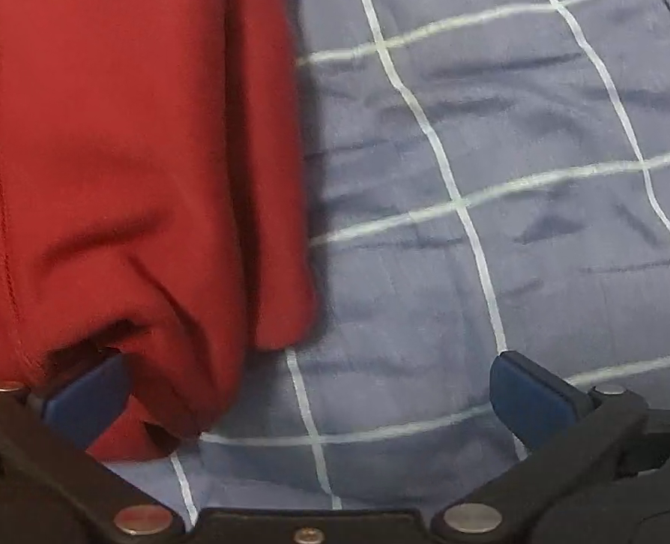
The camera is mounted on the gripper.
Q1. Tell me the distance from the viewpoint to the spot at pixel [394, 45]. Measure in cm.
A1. 18.5 cm

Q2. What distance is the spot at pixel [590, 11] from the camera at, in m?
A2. 0.171 m

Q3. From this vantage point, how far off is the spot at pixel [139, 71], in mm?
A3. 151 mm

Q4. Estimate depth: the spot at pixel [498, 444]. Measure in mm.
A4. 177 mm

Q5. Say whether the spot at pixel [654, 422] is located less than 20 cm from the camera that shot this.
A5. Yes

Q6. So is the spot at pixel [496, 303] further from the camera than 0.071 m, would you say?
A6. Yes

